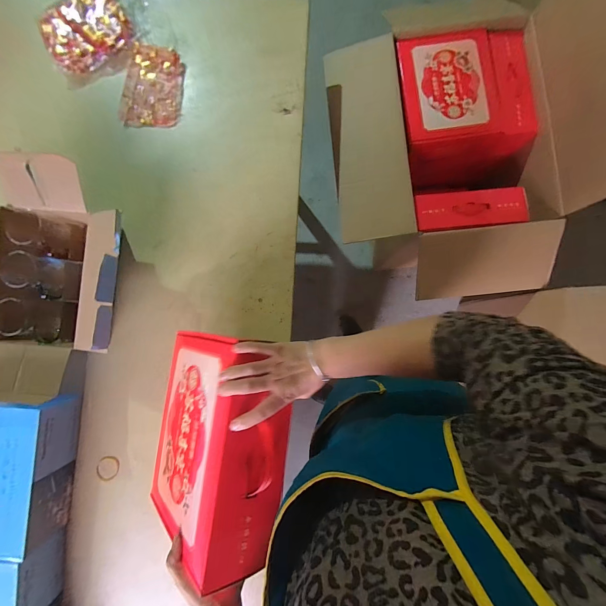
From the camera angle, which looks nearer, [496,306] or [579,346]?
[579,346]

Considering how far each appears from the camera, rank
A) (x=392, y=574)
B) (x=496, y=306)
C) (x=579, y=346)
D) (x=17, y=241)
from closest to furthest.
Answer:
(x=392, y=574) < (x=17, y=241) < (x=579, y=346) < (x=496, y=306)

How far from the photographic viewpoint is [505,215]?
0.87m

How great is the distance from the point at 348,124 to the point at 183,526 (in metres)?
1.05

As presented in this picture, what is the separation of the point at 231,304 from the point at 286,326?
14.6 centimetres

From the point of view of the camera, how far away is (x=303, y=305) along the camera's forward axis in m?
1.52

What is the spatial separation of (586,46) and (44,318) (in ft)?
5.61

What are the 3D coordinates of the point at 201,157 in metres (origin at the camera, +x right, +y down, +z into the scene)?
(-0.262, -0.374, 0.750)

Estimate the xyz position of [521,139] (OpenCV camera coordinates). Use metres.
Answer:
(0.690, -0.514, 0.918)

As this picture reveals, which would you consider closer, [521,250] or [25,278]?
[25,278]

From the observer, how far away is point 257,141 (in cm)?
74.8

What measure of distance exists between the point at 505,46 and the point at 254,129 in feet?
2.77

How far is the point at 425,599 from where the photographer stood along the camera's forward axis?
0.16m

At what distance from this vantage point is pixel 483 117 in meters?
0.88

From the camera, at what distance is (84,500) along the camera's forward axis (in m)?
0.69

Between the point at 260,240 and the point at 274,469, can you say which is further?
the point at 260,240

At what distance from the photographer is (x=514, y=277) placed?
95.7 centimetres

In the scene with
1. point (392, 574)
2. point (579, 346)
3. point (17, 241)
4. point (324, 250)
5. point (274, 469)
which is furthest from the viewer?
point (324, 250)

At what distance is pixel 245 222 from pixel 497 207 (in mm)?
744

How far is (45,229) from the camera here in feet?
2.18

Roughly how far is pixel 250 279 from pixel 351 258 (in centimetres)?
81.7

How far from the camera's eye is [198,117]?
0.76m

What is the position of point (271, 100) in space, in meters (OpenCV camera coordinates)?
(-0.081, -0.525, 0.757)
